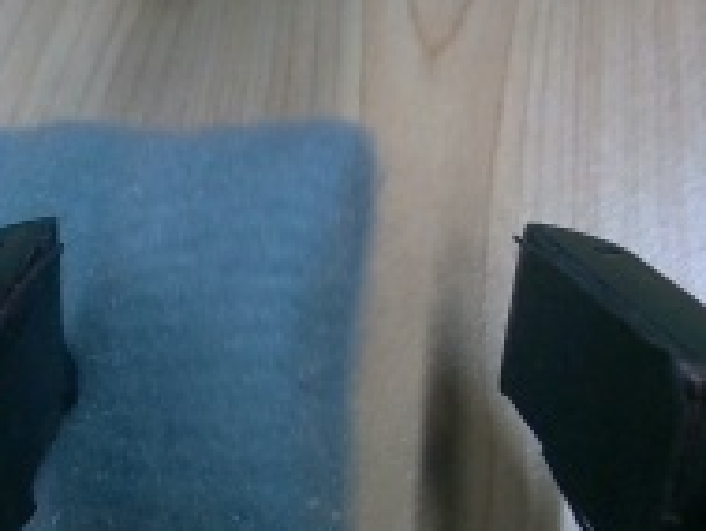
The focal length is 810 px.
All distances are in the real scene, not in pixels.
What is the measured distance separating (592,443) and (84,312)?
64 mm

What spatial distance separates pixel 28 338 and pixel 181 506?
0.03 meters

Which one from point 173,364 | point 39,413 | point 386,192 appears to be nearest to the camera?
point 39,413

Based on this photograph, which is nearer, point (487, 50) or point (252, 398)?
point (252, 398)

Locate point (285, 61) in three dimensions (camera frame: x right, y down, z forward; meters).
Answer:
(-0.012, -0.036, 0.145)

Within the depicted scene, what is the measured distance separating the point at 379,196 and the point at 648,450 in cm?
6.5

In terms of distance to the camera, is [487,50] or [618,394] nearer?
[618,394]

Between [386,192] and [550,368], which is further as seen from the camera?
[386,192]

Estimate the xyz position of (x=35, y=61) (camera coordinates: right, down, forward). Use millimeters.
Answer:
(-61, -39, 147)

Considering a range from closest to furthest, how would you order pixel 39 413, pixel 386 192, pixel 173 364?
pixel 39 413
pixel 173 364
pixel 386 192

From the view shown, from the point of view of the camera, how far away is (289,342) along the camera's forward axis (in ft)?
0.34

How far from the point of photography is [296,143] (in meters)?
0.12

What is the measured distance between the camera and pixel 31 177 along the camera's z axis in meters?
0.11

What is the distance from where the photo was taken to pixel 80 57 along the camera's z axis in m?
0.15

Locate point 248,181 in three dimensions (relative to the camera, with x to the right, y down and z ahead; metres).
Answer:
(-0.015, -0.012, 0.116)

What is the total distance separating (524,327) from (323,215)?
0.03m

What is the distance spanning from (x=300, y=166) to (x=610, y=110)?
2.09 inches

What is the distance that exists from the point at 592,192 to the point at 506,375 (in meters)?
0.03

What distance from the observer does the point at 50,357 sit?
8.4 cm

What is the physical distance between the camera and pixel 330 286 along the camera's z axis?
0.376ft

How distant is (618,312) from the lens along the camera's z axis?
81 mm

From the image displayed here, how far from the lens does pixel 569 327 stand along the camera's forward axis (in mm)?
89

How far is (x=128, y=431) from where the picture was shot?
99mm
